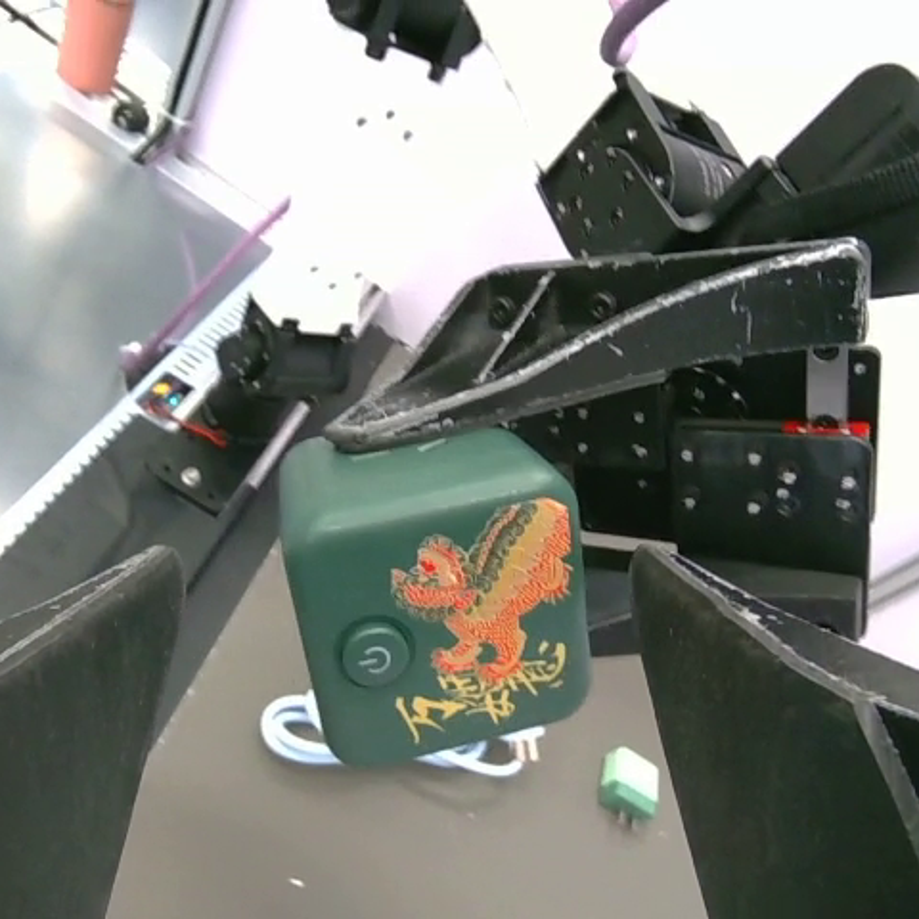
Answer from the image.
Query: I'd like to know the width of the small green plug.
A) 14 millimeters
B) 49 millimeters
C) 32 millimeters
D) 21 millimeters
Result: B) 49 millimeters
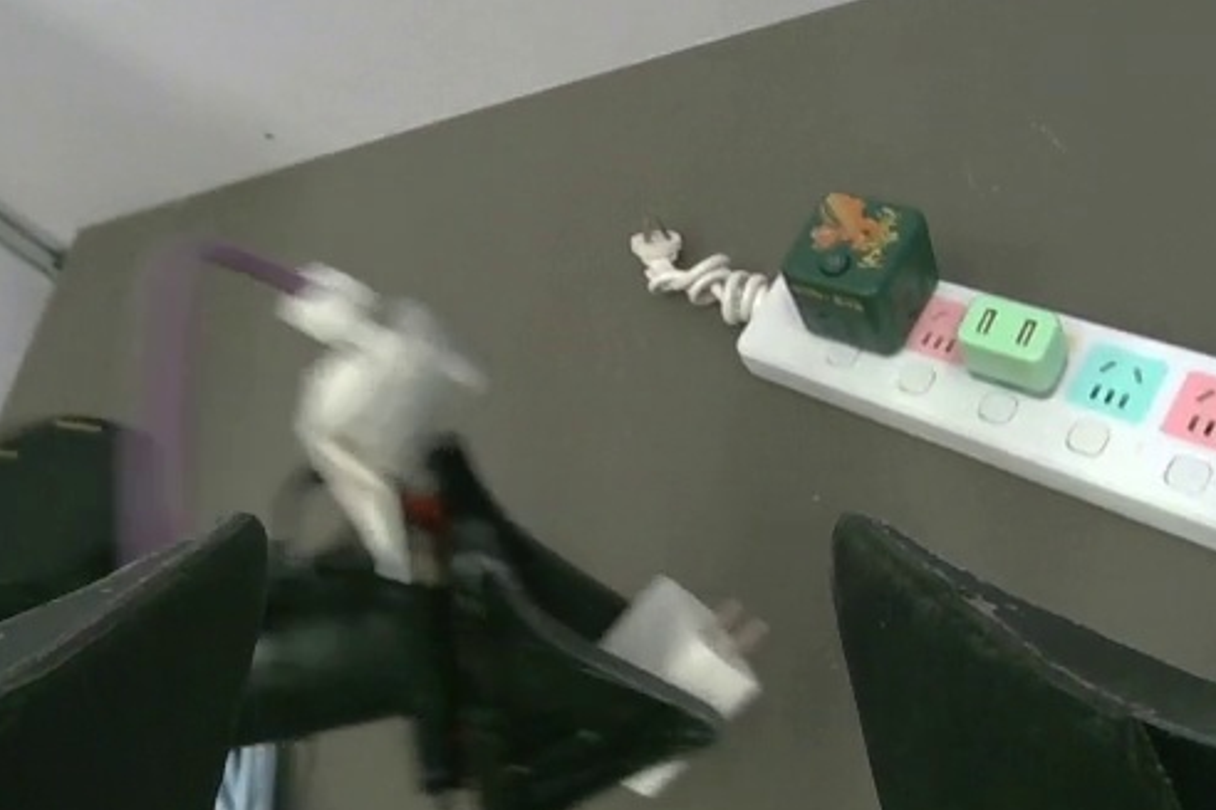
Query: I'd like to know the width of the dark green cube adapter.
A) 76 millimeters
B) 34 millimeters
C) 23 millimeters
D) 51 millimeters
Result: A) 76 millimeters
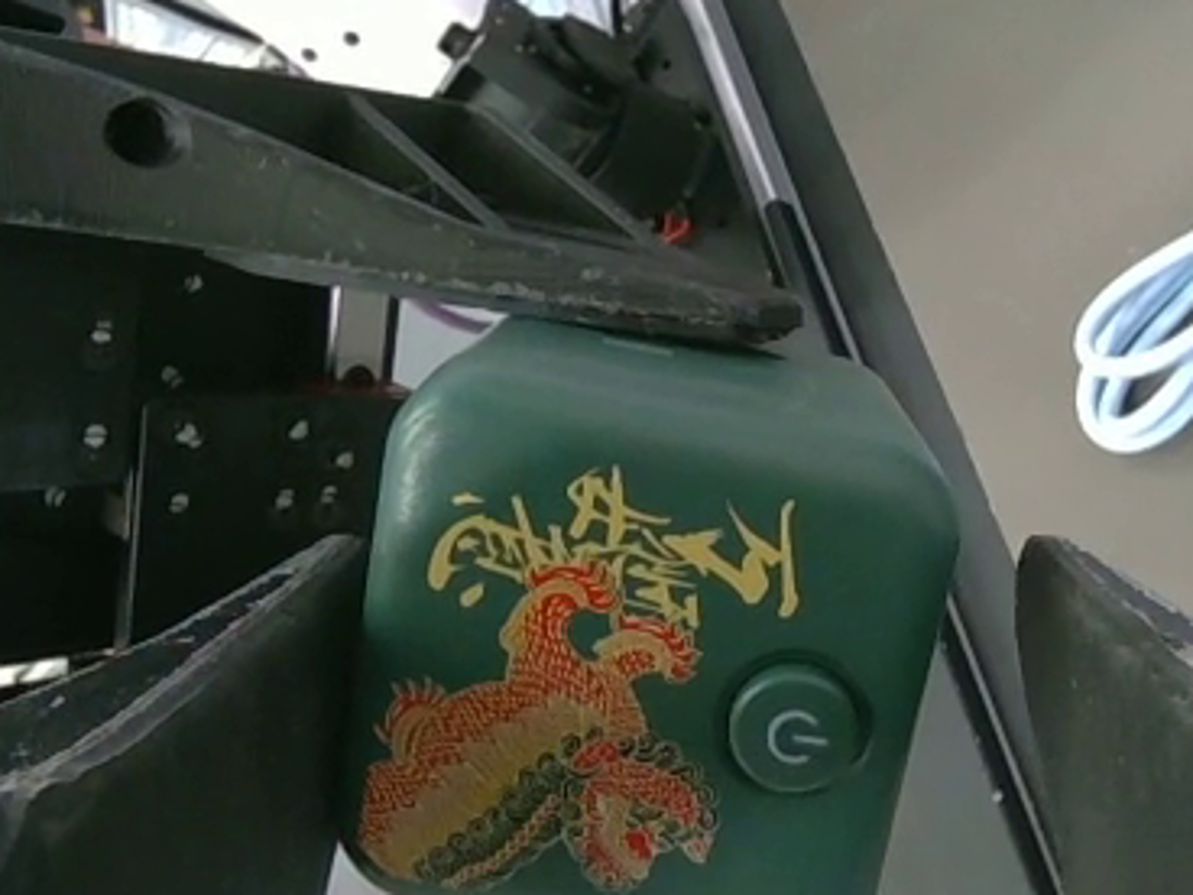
Query: I'd like to know the width of the round power button.
Result: 13 millimeters
